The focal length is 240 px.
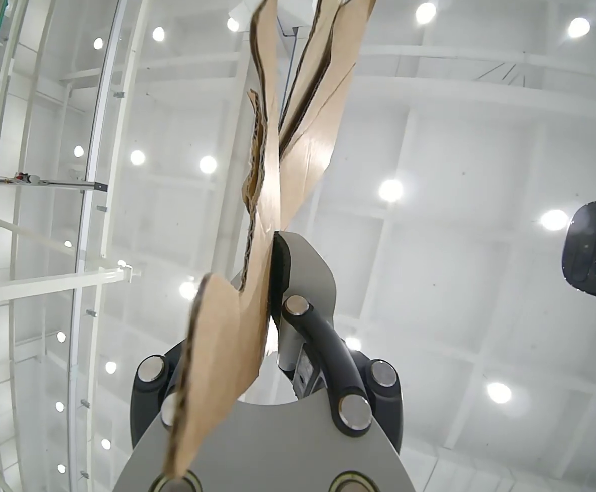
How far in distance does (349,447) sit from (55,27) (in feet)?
18.688

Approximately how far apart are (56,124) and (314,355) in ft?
18.216

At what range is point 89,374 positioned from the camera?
3.438m

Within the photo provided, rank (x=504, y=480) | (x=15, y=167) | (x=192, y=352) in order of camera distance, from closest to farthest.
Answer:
(x=192, y=352) < (x=504, y=480) < (x=15, y=167)

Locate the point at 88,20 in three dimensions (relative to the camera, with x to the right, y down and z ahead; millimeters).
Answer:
(-3275, -3567, 3224)

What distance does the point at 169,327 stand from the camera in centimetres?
347.8

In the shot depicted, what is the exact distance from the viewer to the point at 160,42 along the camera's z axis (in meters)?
3.087

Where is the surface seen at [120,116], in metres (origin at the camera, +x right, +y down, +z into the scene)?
(-2.677, -1.932, 3.334)

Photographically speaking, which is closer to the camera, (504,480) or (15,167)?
(504,480)

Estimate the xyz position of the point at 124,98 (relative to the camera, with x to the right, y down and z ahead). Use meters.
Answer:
(-2.590, -2.190, 3.303)

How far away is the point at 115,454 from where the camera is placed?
11.657 feet

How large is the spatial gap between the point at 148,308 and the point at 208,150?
8.261ft

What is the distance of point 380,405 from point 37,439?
662.8cm

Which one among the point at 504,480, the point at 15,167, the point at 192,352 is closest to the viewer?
the point at 192,352

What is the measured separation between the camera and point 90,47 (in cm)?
335.1

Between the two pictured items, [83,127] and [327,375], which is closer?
[327,375]

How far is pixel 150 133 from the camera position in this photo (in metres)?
3.260

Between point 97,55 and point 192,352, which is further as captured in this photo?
point 97,55

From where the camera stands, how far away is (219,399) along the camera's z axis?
6.0cm

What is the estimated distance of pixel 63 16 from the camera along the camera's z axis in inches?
116.81

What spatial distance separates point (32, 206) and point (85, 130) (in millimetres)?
1473

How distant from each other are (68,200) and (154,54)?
104.39 inches

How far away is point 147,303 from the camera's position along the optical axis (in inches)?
138.40
